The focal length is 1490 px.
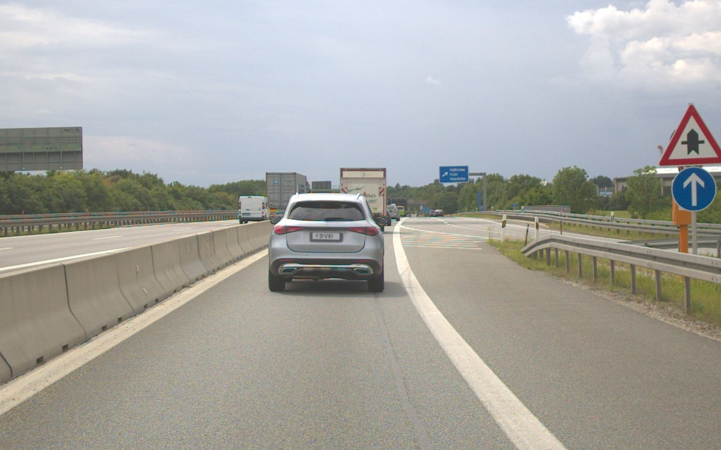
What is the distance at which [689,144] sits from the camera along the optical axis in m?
24.9

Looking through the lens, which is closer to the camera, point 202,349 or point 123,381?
point 123,381

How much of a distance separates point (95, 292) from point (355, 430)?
7.73 meters

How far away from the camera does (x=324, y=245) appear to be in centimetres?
2288

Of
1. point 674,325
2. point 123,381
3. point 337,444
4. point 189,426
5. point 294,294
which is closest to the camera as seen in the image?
point 337,444

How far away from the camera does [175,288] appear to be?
74.7 ft

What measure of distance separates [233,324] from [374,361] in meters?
4.35

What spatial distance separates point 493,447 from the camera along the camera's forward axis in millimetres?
9262

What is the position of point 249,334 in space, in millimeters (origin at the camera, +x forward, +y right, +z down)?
(16858, -1254, 1226)

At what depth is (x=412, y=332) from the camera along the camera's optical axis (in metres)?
17.0

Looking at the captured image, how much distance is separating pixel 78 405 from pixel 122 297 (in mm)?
7653

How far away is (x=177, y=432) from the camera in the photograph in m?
9.70

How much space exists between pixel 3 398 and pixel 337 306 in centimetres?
983

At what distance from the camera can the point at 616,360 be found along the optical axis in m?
14.2

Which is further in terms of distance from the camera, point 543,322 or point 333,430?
point 543,322

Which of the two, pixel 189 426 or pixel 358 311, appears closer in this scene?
pixel 189 426

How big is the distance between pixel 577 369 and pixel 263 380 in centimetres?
293

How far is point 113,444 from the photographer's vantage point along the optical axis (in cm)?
917

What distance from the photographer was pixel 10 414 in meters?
10.5

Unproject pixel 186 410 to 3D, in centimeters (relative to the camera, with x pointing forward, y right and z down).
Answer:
(1065, -124, 131)

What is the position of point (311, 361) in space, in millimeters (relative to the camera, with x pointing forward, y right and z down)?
(13903, -460, 1259)

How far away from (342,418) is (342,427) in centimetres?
37

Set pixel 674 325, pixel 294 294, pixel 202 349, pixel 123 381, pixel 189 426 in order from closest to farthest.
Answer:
pixel 189 426
pixel 123 381
pixel 202 349
pixel 674 325
pixel 294 294
